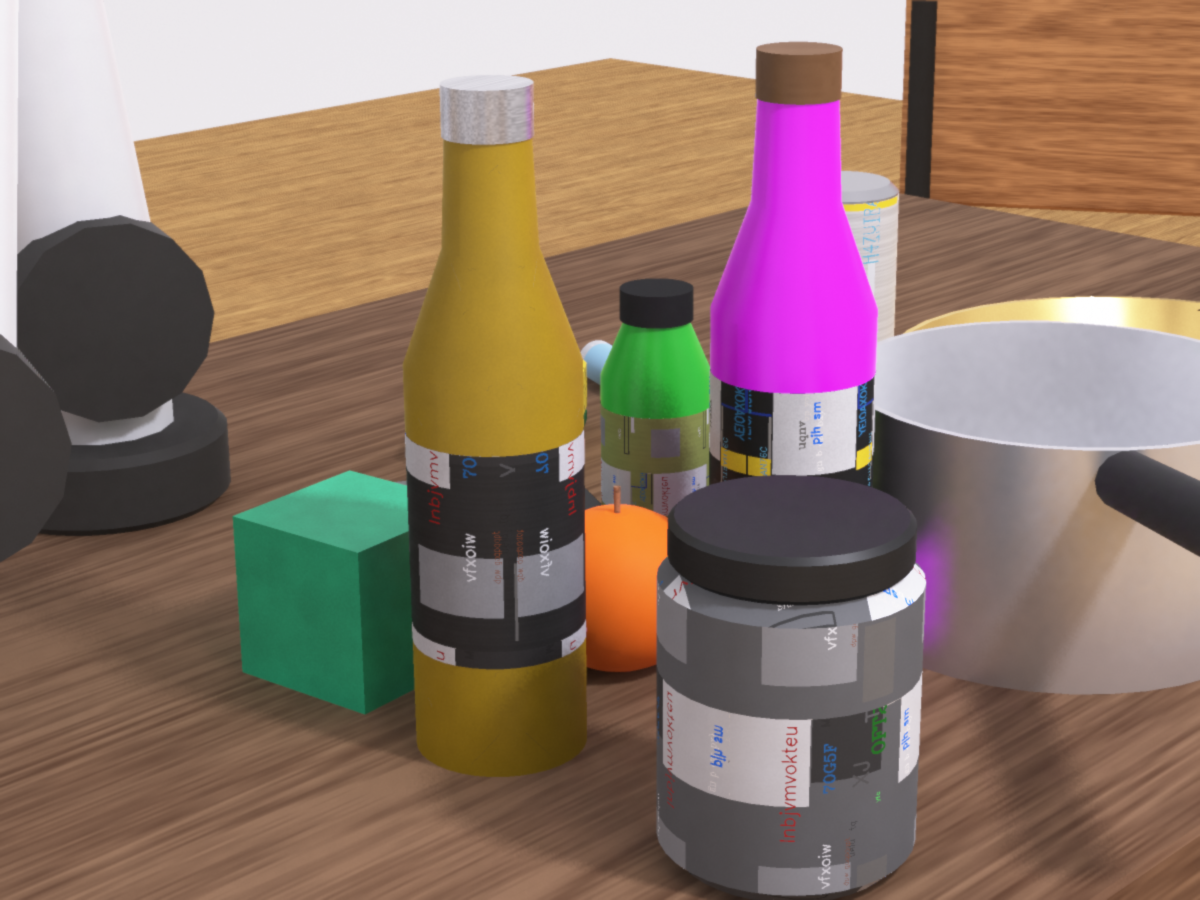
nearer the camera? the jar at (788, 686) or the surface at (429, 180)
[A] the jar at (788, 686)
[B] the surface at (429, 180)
A
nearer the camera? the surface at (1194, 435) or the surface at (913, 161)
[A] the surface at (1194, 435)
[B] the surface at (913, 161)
A
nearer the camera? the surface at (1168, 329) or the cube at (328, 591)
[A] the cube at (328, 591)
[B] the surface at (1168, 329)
A
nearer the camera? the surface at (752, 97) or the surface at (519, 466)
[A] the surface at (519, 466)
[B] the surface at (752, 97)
A
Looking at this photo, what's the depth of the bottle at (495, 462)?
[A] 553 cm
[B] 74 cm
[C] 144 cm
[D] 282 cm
B
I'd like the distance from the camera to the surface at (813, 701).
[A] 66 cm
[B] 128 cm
A
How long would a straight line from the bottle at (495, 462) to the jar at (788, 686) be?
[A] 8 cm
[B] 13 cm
B
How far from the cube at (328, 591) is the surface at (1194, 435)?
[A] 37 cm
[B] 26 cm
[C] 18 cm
A
